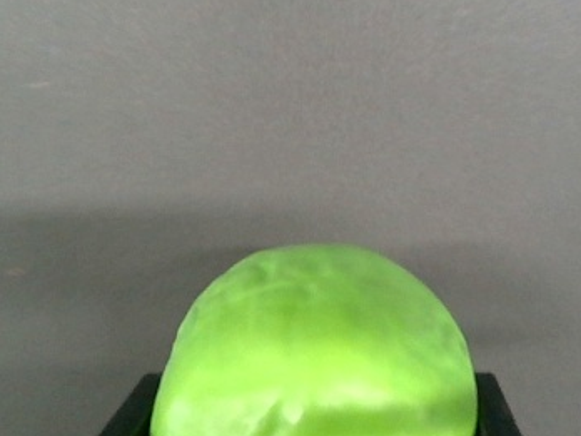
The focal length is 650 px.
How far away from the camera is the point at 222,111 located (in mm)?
215

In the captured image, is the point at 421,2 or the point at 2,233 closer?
the point at 421,2

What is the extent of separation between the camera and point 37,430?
0.784 ft

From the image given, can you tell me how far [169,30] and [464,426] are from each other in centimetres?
15.2

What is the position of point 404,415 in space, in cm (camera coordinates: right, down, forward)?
(2.1, 3.6, 11.9)

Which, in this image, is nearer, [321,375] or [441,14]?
[321,375]

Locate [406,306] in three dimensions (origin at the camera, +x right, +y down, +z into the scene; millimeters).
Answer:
(24, 18, 132)

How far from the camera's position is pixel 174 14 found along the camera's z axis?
21.0cm

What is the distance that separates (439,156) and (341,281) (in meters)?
0.10

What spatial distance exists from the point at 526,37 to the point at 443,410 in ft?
0.45

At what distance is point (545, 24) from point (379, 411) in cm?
14.7

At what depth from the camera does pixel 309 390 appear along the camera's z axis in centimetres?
11.8

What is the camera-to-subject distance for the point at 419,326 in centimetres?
13.0

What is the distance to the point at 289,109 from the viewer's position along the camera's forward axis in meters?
0.21

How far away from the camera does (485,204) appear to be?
0.21 metres

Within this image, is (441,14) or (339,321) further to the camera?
(441,14)

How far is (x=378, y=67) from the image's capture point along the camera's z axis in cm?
20.9

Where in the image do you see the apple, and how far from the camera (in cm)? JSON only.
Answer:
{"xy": [311, 405], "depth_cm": 11.8}
